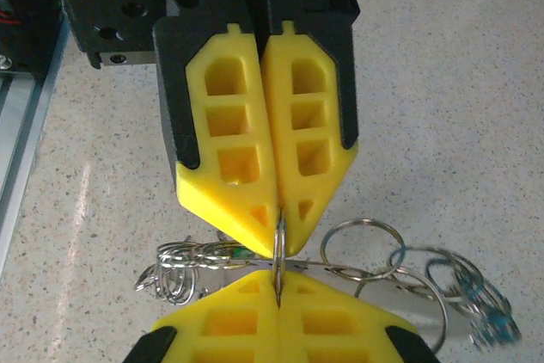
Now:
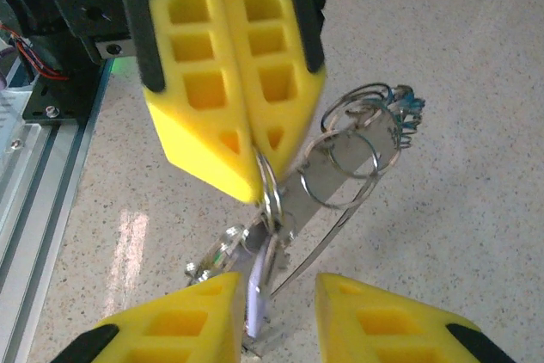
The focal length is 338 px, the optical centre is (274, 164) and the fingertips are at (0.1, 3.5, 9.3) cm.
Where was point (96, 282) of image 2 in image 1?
[59, 257]
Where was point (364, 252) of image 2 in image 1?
[333, 238]
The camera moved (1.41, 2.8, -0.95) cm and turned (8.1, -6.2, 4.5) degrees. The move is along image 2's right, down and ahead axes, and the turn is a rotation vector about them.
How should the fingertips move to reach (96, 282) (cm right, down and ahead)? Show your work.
Match in image 1: (59, 257)
Lens distortion: small
With the camera's turn undone = (59, 257) rotated by (-8.1, 6.2, -4.5) degrees = (107, 319)
Shift in y = 319 − 282 = 37 px
Pixels from centre = 319 − 164 = 155 px
Depth = (focal length × move down − pixels from centre × move ahead) / shift = (338 × 2.8 − 155 × (-0.95)) / 37 = (946.4 − (-147.25)) / 37 = 1093.65 / 37 = 29.6 cm
Right of the camera ≈ -15.8 cm
Down from the camera ≈ 10.5 cm
Offset = (right, down, depth) − fingertips = (-15.8, 10.5, 29.6) − (0.1, 3.5, 9.3) = (-15.9, 7.0, 20.3) cm
If I closed now, would that point be between the fingertips? no
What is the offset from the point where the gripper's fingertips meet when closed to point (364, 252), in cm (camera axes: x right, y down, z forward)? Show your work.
Match in image 1: (333, 238)
Lens distortion: small
With the camera's turn undone = (333, 238) rotated by (-8.1, 6.2, -4.5) degrees = (383, 286)
Shift in y = 286 − 252 = 34 px
Pixels from centre = 286 − 164 = 122 px
Depth = (focal length × move down − pixels from centre × move ahead) / shift = (338 × 2.8 − 122 × (-0.95)) / 34 = (946.4 − (-115.9)) / 34 = 1062.3 / 34 = 31.2 cm
Right of the camera = (x − centre x) × depth / focal length = (364 − 274) × 31.2 / 338 = 8.3 cm
Down from the camera = (y − centre y) × depth / focal length = (252 − 164) × 31.2 / 338 = 8.1 cm
Offset = (right, down, depth) − fingertips = (8.3, 8.1, 31.2) − (0.1, 3.5, 9.3) = (8.2, 4.6, 21.9) cm
If I closed now, would that point be between the fingertips? no
